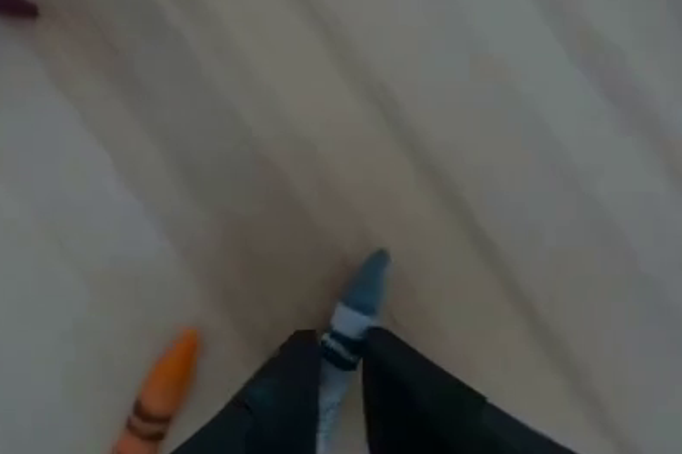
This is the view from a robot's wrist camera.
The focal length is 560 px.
Question: In a list sorted by decreasing x-coordinate, would an object exactly at the image centre come after or before the orange crayon @ (156, 399)?
Answer: Before.

Question: If someone meant to list the silvery grey crayon @ (353, 309) and the orange crayon @ (156, 399) from left to right but mistakenly went right to left, which would they name first, the silvery grey crayon @ (353, 309) or the orange crayon @ (156, 399)?
Answer: The silvery grey crayon.

